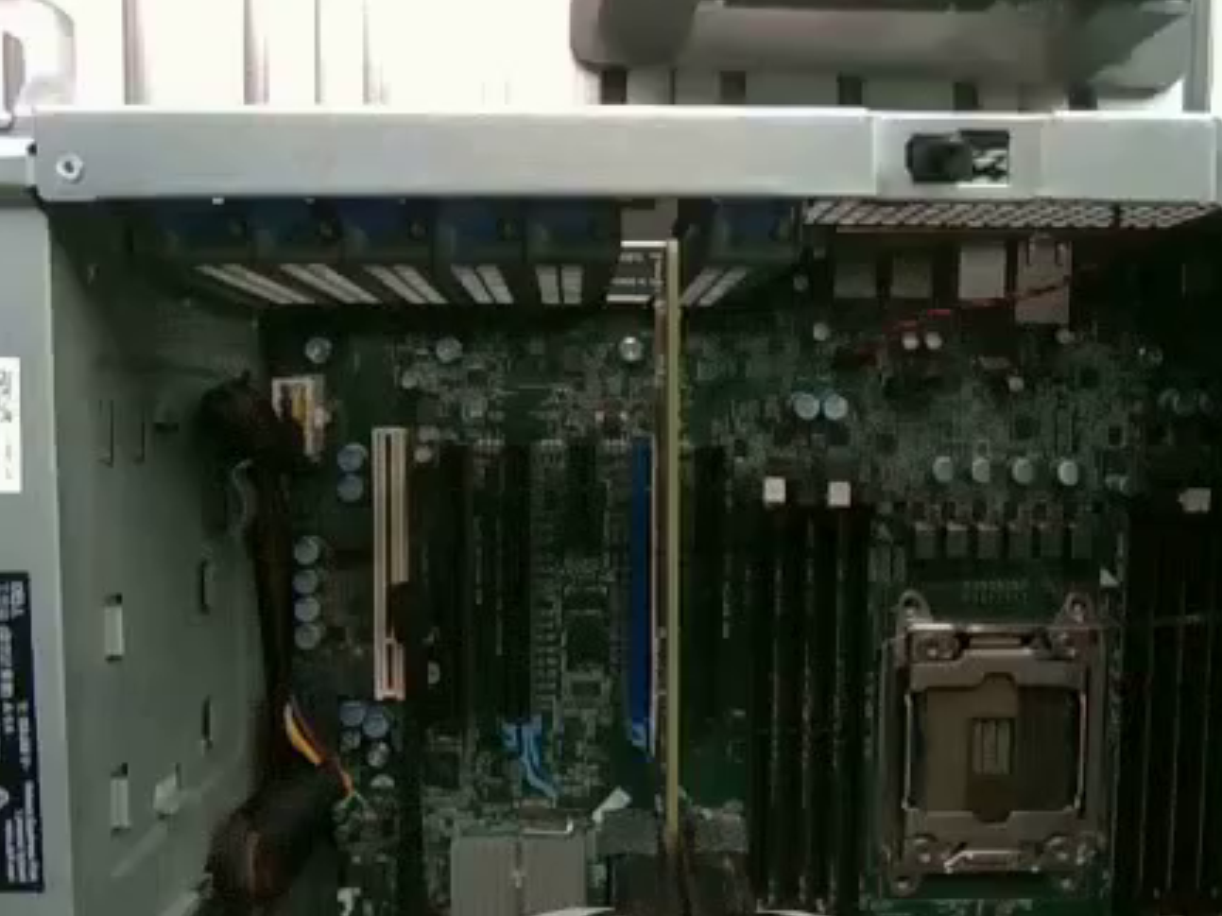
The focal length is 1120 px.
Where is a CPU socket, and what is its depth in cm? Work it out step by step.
Pixel: (990, 704)
Edges: (989, 870), (993, 621)
Apparent size = √((993 − 989)² + (870 − 621)²) = 249 px
Physical size ≈ 8.4 cm
Distance from the camera = focal length × physical size ÷ apparent size = 1120 × 8.4 ÷ 249 = 37.8 cm
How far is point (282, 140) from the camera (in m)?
0.207
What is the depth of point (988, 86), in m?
0.378
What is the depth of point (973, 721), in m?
0.371
